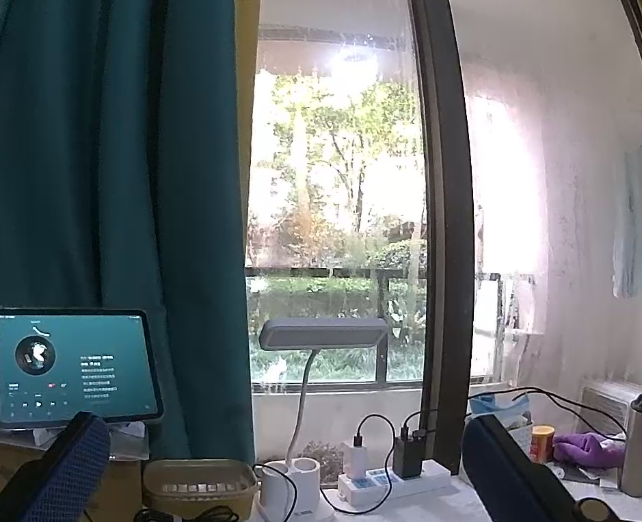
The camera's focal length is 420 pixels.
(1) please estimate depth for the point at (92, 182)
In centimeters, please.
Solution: I'd estimate 57.7 cm.
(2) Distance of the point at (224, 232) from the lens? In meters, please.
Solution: Maybe 0.566 m.
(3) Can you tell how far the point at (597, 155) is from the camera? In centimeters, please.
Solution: About 85.0 cm from the camera.
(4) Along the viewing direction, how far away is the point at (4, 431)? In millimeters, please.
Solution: 380 mm from the camera.
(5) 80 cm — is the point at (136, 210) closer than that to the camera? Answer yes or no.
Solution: yes
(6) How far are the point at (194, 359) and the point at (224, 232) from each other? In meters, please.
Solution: Around 0.199 m, point to point.
